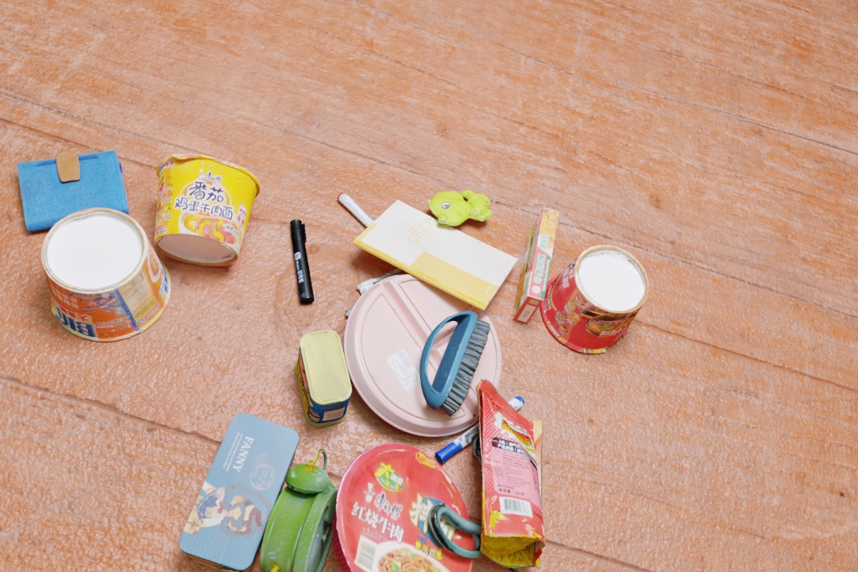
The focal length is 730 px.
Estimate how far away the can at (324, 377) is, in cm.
92.2
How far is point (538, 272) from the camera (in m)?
1.048
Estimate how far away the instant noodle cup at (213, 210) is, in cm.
97.8
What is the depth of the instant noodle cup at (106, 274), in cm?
92.2
